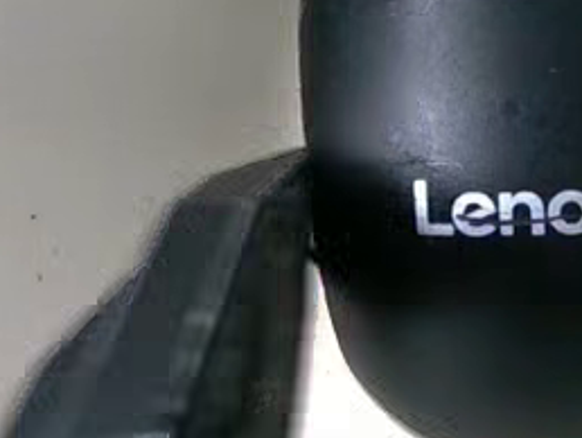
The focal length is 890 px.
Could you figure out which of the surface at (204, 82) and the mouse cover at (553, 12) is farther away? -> the surface at (204, 82)
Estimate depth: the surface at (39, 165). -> 135 millimeters
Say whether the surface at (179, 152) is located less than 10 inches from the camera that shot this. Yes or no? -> yes
